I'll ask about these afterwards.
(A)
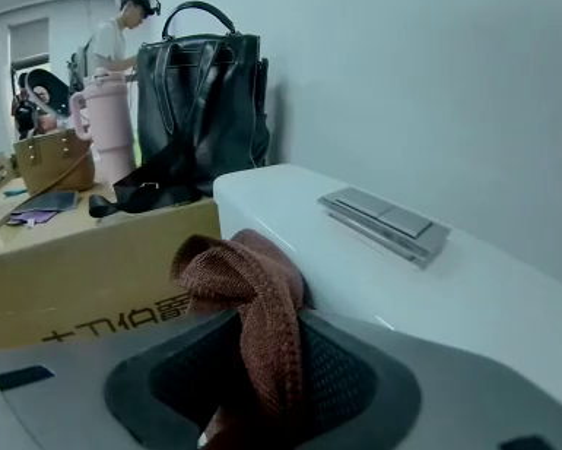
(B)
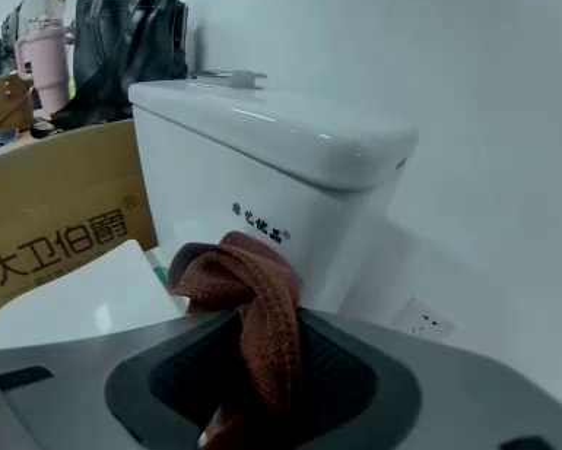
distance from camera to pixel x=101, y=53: 27 centimetres
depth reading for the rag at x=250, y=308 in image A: 10 centimetres
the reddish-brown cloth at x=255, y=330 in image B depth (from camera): 9 centimetres
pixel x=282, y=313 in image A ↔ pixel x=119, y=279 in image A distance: 37 centimetres
